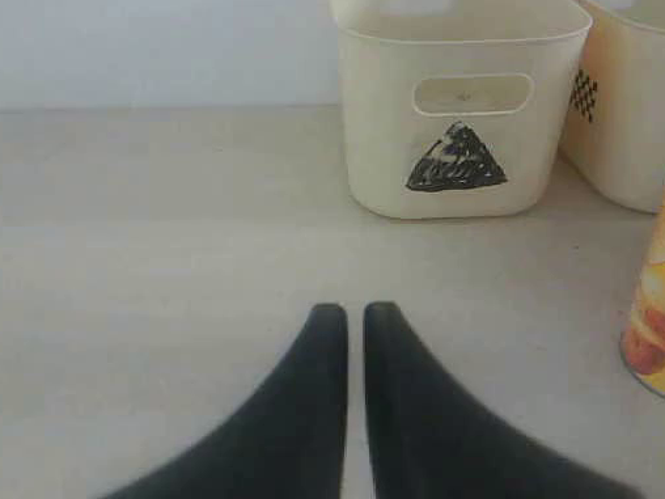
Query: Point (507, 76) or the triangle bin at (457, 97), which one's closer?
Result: point (507, 76)
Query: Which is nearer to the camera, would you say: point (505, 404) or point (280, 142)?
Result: point (505, 404)
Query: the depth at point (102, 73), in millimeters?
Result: 668
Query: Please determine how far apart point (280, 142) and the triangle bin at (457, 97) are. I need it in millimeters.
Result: 171
